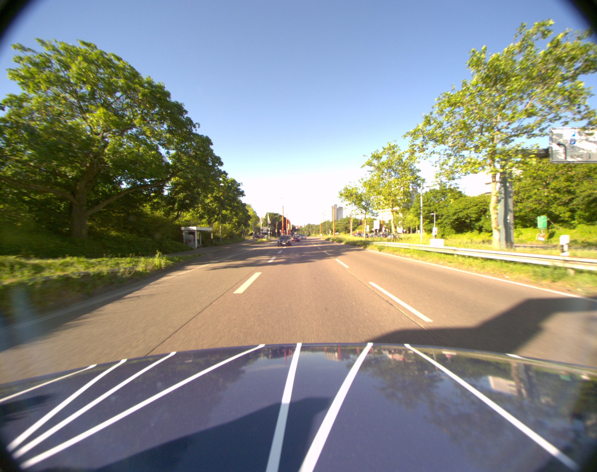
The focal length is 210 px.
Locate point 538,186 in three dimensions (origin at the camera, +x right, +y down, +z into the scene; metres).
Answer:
(32.08, -6.99, 28.19)

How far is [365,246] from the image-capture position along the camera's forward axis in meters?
20.1

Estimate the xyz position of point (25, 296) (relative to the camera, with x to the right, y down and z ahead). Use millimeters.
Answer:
(-6027, 1271, 4608)

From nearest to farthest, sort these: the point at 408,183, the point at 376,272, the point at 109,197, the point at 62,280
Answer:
the point at 62,280 < the point at 376,272 < the point at 109,197 < the point at 408,183

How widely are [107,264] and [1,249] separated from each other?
3.70m

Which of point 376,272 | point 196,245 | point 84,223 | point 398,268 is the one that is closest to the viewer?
point 376,272

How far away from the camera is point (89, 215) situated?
11.5 meters

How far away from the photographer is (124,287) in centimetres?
702

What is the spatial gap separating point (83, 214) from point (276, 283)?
1182 centimetres

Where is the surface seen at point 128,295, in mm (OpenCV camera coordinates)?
(-5192, 1722, 6356)

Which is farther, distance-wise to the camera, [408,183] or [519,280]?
[408,183]

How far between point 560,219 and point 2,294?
5015 centimetres

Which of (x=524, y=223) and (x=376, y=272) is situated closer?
(x=376, y=272)

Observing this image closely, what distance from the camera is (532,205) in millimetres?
27822

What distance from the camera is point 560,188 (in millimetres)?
27818

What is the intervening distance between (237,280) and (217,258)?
877 centimetres

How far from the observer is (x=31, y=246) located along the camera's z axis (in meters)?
8.84

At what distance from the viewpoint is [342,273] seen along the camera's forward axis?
8.75m

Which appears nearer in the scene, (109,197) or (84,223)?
(84,223)

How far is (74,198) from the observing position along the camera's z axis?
11039 millimetres

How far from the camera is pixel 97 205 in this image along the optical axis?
1408 cm

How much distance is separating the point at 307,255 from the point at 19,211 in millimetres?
15066

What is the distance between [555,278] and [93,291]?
12.9 metres
